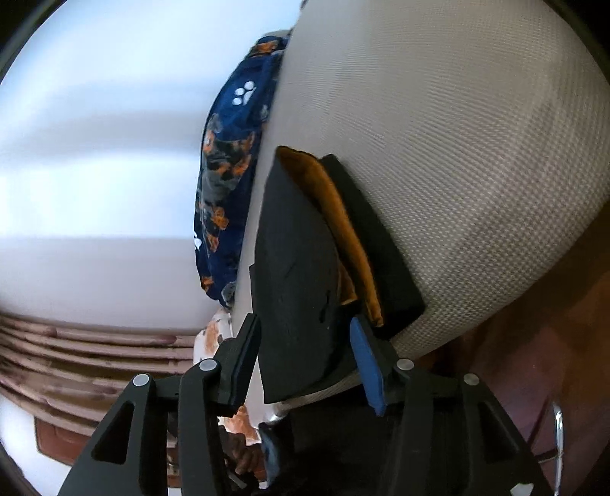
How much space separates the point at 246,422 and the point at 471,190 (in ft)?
3.203

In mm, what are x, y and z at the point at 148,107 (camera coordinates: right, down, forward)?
(-462, -455, 478)

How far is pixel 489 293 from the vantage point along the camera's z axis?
9.4cm

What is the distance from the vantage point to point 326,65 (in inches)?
9.40

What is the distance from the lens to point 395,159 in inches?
6.06

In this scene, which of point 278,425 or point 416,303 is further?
point 278,425

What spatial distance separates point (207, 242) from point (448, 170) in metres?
0.754

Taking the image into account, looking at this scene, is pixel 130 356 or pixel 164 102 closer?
pixel 164 102

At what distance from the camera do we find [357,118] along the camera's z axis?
19.1 centimetres

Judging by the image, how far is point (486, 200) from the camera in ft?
0.305

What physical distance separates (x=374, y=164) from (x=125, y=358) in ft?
5.098

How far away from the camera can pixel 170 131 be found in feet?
1.853

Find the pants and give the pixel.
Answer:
(297,267)

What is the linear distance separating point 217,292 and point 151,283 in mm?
402

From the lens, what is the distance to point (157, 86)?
1.448 ft

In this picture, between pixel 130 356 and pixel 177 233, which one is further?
pixel 130 356

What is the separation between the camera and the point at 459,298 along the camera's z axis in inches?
4.38

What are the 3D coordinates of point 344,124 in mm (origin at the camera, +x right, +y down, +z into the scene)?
(43, -140, 213)
